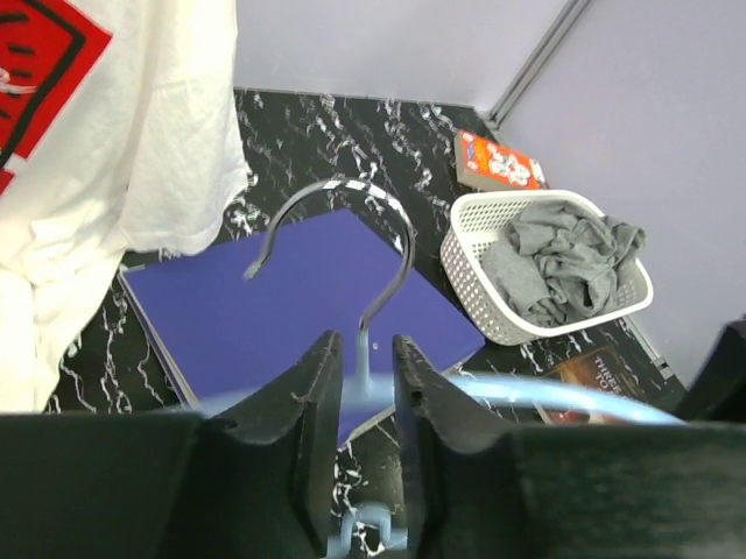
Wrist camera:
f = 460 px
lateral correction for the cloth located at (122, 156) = left
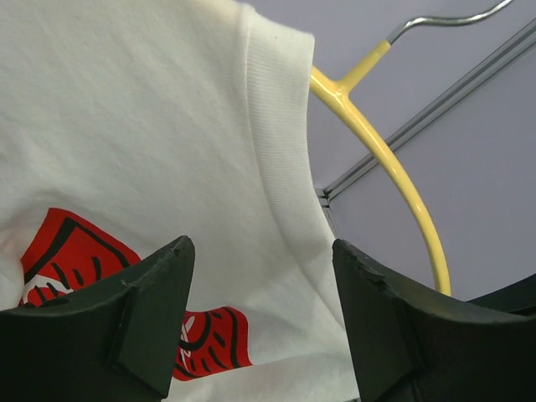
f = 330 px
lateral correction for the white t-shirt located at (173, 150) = left
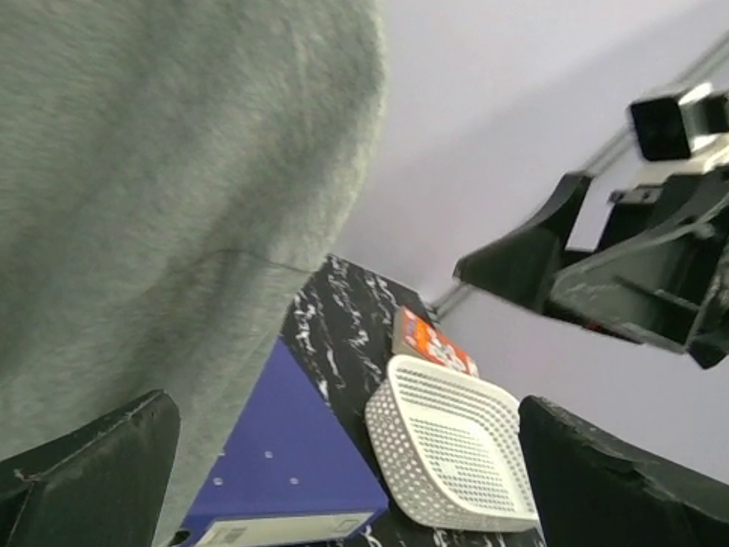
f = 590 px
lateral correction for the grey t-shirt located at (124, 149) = left
